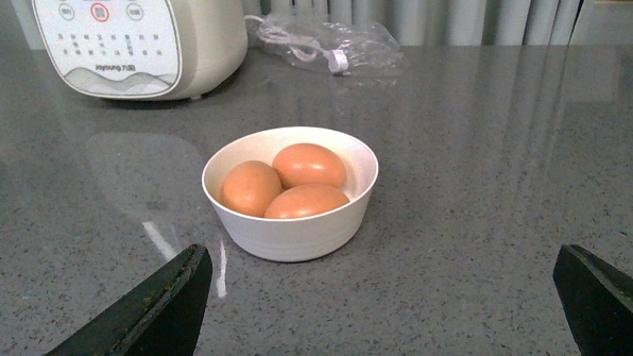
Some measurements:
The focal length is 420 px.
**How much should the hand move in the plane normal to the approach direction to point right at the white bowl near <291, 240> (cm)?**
left by 3.7 cm; down by 9.5 cm

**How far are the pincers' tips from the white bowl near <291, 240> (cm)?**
15.5 cm

